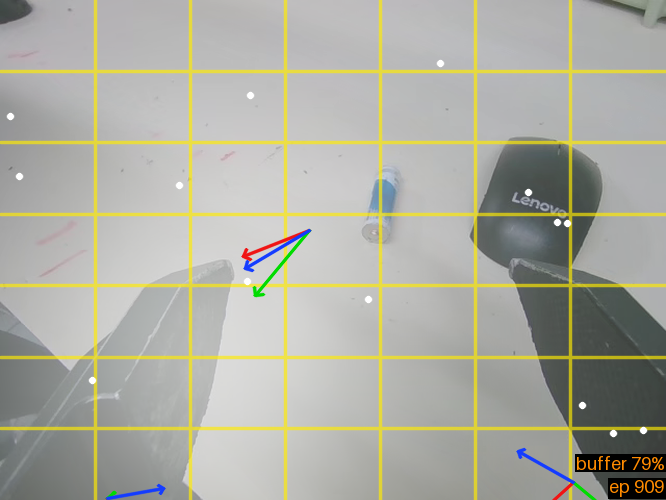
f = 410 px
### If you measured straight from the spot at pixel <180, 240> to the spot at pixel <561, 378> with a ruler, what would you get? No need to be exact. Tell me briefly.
Straight line: 170 mm.

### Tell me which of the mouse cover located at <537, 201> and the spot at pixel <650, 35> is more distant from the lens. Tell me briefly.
The farther one is the spot at pixel <650, 35>.

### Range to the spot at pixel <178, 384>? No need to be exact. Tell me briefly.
It's roughly 69 mm from the lens.

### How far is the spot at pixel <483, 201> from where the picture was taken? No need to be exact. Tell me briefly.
Estimated at 205 mm.

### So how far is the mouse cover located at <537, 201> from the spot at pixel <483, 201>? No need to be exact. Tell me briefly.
Approximately 26 mm.

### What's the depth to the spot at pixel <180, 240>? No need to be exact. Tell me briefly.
Depth: 198 mm.

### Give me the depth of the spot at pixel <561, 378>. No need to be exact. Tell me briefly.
That's 81 mm.

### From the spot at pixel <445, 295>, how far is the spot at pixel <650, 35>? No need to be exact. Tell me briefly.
About 365 mm, straight-line.

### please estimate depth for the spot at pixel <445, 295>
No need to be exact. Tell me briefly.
Approximately 179 mm.

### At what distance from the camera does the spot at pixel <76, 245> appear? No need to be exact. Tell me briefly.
About 196 mm from the camera.

